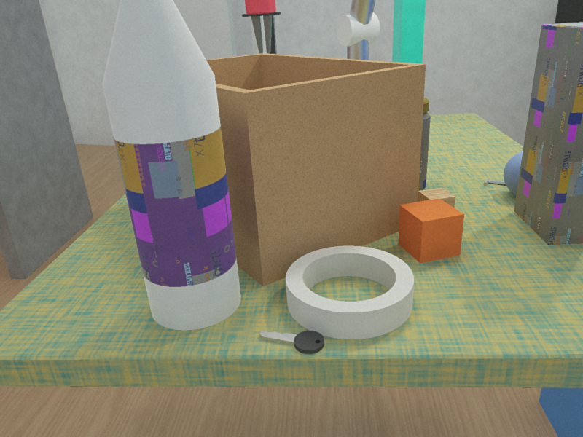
1. depth of the key seen at column 299, row 340
342 millimetres.
2. Looking at this photo, what's the depth of the block seen at column 431, row 230?
429 millimetres.
3. Pick the nearer of the spot at pixel column 312, row 233 and the spot at pixel column 336, row 323.
The spot at pixel column 336, row 323.
4. Tell me the distance between the camera and the spot at pixel column 407, row 5.
1620 millimetres.
5. how far away is the spot at pixel column 365, row 89 from the camera in this shot
416 millimetres.
6. checking depth order, the spot at pixel column 30, row 221 or the spot at pixel column 122, row 356 nearer the camera?
The spot at pixel column 122, row 356.
7. How far from the camera would you say the spot at pixel column 321, row 325 is?
348 millimetres.
